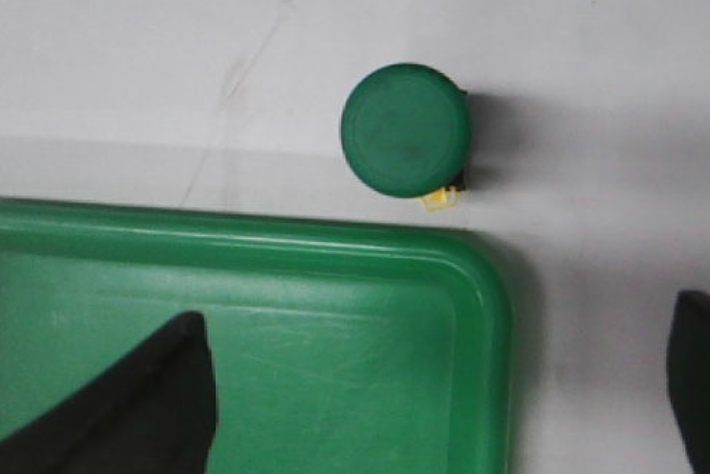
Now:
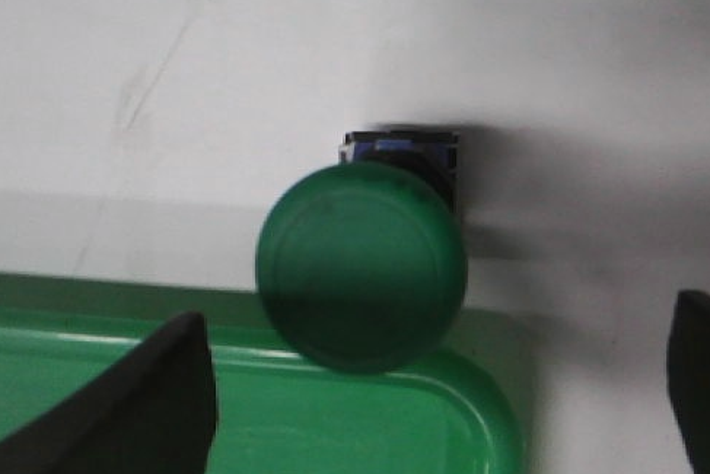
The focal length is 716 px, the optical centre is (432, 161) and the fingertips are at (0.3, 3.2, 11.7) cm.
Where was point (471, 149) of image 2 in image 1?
[478, 109]
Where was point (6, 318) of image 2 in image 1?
[131, 220]
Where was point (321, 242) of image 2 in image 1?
[383, 109]
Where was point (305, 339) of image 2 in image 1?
[370, 168]
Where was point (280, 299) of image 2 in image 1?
[356, 145]
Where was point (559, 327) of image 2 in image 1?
[541, 243]
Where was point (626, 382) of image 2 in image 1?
[592, 287]
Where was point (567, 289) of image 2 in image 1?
[547, 214]
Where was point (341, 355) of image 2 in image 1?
[392, 179]
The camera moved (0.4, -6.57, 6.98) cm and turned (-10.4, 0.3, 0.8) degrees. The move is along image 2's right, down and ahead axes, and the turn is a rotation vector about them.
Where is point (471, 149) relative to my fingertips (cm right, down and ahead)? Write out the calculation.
Match in image 1: (478, 109)
Lens distortion: small
With the camera's turn undone = (478, 109) rotated by (10.4, -0.3, -0.8) degrees = (474, -25)
Disparity in y = -25 − 149 = -174 px
Pixels from centre = -25 − 161 = -186 px
Depth = (focal length × move down − pixels from centre × move ahead) / disparity = (716 × (-6.57) − (-186) × 6.98) / (-174) = (-4704.12 − (-1298.28)) / (-174) = -3405.84 / (-174) = 19.6 cm
Right of the camera = (x − centre x) × depth / focal length = (471 − 432) × 19.6 / 716 = 1.1 cm
Down from the camera = (y − centre y) × depth / focal length = (149 − 161) × 19.6 / 716 = -0.3 cm
Offset = (right, down, depth) − fingertips = (1.1, -0.3, 19.6) − (0.3, 3.2, 11.7) = (0.8, -3.5, 7.9) cm
Would closing now pinch that exact spot? no
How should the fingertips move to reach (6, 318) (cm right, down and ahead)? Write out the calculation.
Match in image 1: (131, 220)
Lens distortion: small
With the camera's turn undone = (131, 220) rotated by (10.4, -0.3, -0.8) degrees = (126, 94)
Disparity in y = 94 − 318 = -224 px
Pixels from centre = 94 − 161 = -67 px
Depth = (focal length × move down − pixels from centre × move ahead) / disparity = (716 × (-6.57) − (-67) × 6.98) / (-224) = (-4704.12 − (-467.66)) / (-224) = -4236.46 / (-224) = 18.9 cm
Right of the camera ≈ -11.1 cm
Down from the camera ≈ 4.1 cm
Offset = (right, down, depth) − fingertips = (-11.1, 4.1, 18.9) − (0.3, 3.2, 11.7) = (-11.4, 0.9, 7.2) cm
Would closing now pinch that exact spot? no
